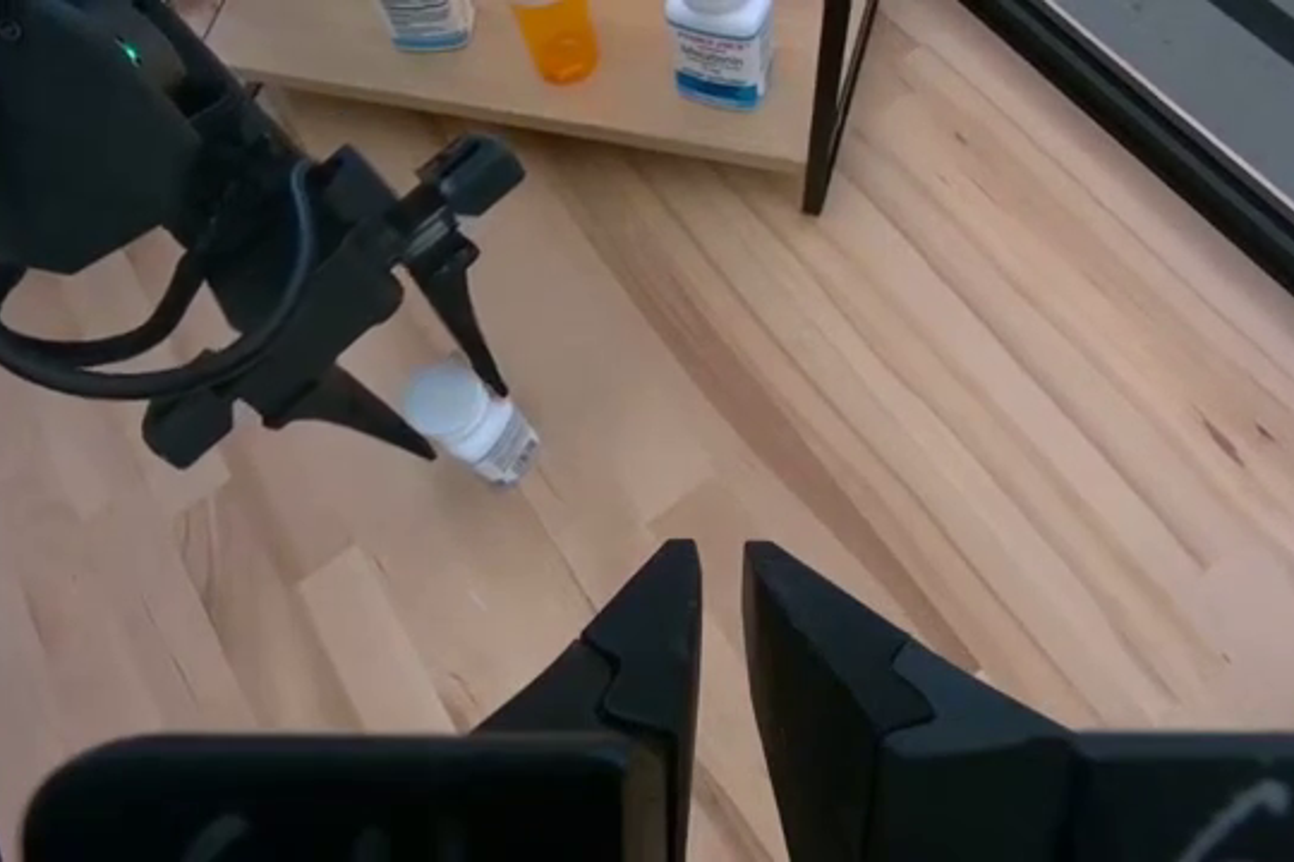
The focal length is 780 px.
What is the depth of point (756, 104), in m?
0.419
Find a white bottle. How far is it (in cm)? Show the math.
Pixel: (703, 44)
Edges: (676, 55), (770, 55)
Apparent span = 770 - 676 = 94 px
Physical span ≈ 4.8 cm
Distance from the camera = focal length * physical span / apparent span = 780 * 4.8 / 94 = 39.8 cm
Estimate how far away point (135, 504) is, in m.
0.457
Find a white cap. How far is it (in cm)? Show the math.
Pixel: (449, 393)
Edges: (417, 372), (473, 428)
Apparent span = sqrt((473 - 417)^2 + (428 - 372)^2) = 79 px
Physical span ≈ 3.8 cm
Distance from the camera = focal length * physical span / apparent span = 780 * 3.8 / 79 = 37.5 cm
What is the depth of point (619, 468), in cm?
42.2
